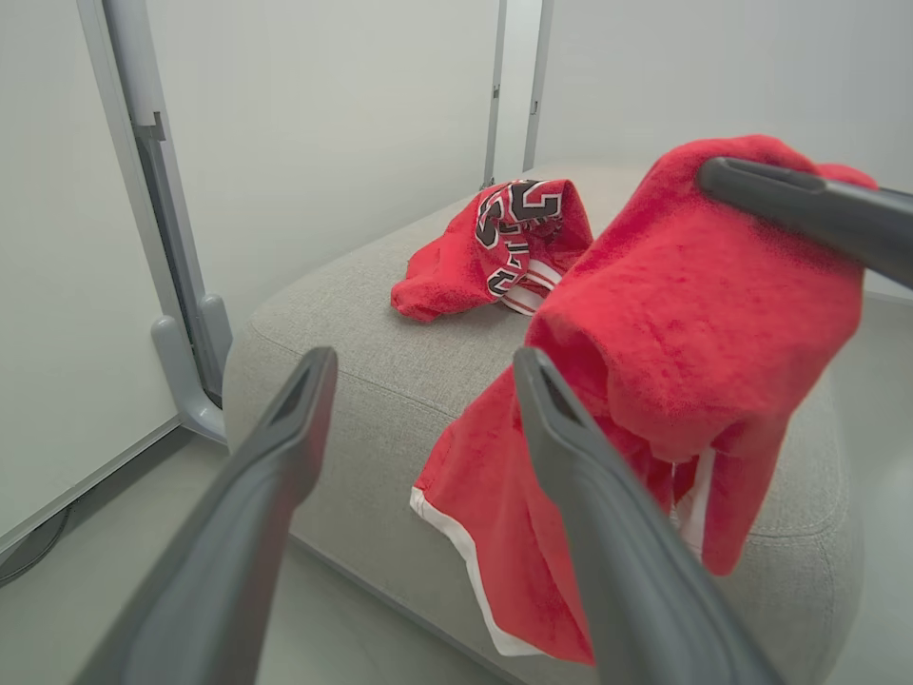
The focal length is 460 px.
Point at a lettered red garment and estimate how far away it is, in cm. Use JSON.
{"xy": [514, 241], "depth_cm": 37.5}
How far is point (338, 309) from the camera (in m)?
0.446
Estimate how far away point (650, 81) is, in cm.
115.3
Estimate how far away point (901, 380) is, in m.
0.915
